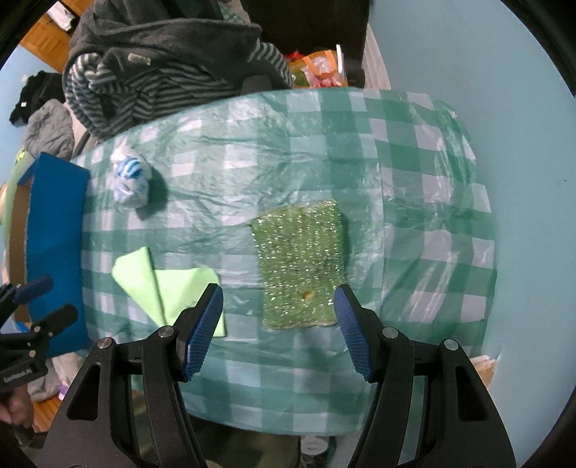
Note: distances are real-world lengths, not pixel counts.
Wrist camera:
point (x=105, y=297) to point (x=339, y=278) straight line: 307 millimetres.
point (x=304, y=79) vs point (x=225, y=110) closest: Point (x=225, y=110).
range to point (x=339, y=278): 180 millimetres.
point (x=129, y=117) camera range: 408 millimetres.
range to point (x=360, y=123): 199 millimetres.
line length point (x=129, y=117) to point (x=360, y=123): 534 millimetres.
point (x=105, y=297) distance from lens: 235 millimetres.
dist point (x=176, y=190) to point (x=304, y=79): 677 millimetres.
